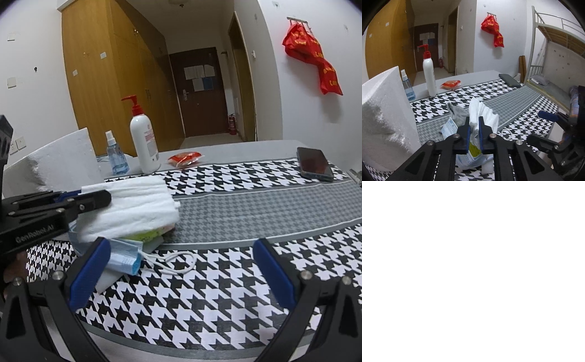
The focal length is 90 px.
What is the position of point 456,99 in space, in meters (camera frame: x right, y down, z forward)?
(-0.063, 0.010, 0.305)

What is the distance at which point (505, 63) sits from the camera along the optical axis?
5.573 ft

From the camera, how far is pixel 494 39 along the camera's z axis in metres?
1.231

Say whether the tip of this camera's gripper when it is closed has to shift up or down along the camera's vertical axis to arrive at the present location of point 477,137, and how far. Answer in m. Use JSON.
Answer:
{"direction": "down", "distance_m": 0.019}

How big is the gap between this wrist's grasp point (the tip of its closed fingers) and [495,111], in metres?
0.146

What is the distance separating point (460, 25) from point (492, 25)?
0.816 meters

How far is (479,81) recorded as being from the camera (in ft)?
1.440

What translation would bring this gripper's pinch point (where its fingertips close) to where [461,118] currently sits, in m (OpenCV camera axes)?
(-0.022, 0.002, 0.012)

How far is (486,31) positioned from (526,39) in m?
1.464

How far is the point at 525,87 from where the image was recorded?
417 millimetres

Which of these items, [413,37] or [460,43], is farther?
[413,37]

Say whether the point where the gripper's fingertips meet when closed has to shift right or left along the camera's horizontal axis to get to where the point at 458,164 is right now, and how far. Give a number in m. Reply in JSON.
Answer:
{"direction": "left", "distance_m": 0.024}

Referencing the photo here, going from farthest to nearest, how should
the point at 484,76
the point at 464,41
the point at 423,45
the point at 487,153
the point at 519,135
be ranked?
the point at 464,41 > the point at 484,76 > the point at 423,45 > the point at 519,135 > the point at 487,153

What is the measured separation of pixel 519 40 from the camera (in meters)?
1.550

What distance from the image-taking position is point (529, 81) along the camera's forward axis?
1.241 meters

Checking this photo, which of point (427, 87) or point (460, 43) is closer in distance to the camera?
point (427, 87)

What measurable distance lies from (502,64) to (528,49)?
1046mm

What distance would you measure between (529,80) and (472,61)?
3.431ft

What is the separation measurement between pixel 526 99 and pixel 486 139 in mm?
327

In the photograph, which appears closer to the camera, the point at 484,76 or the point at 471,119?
the point at 471,119

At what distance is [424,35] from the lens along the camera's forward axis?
2357 mm

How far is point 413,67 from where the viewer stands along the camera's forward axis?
7.655 feet

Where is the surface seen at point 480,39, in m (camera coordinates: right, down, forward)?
(0.093, -0.917, 1.145)

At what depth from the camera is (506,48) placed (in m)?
1.491

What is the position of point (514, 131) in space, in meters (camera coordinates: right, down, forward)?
(0.106, 0.093, 0.195)

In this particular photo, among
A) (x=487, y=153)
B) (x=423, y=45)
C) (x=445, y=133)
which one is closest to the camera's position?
(x=487, y=153)

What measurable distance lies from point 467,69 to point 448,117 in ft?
4.782
